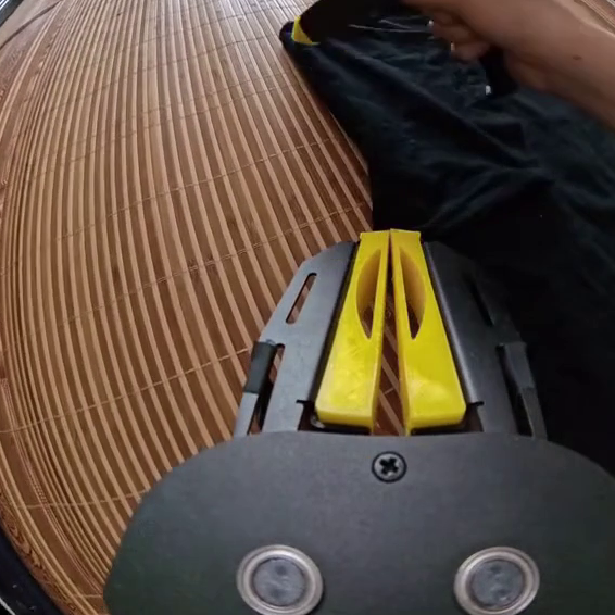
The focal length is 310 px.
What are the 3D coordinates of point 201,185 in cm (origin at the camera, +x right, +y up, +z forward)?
(-9.6, 9.9, 24.7)

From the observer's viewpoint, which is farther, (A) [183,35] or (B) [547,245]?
(A) [183,35]

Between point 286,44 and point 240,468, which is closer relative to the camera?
point 240,468

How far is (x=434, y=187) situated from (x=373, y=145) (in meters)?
0.069

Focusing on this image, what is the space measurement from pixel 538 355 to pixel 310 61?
374 millimetres

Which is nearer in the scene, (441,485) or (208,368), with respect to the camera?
(441,485)

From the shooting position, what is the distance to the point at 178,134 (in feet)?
0.851

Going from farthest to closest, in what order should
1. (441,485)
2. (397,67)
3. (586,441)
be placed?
1. (397,67)
2. (586,441)
3. (441,485)

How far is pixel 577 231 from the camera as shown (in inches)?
8.52

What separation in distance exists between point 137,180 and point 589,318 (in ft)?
1.433

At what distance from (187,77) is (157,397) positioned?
0.322 metres

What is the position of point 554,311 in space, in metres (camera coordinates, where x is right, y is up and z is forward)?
(0.209, -0.015, 0.209)

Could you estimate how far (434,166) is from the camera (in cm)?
23.8

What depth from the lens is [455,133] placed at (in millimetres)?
244

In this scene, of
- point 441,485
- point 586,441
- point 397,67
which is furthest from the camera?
point 397,67

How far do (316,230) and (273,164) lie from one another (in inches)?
2.98

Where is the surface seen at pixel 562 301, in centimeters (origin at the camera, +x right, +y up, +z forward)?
(22.1, -0.7, 20.9)

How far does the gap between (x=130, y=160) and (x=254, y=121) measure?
0.422ft

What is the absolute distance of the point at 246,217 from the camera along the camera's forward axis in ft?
0.784

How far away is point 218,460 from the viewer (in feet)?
0.195

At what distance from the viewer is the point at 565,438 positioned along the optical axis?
0.190 metres

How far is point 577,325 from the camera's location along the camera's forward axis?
0.669 feet

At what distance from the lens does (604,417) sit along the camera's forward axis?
0.187 metres
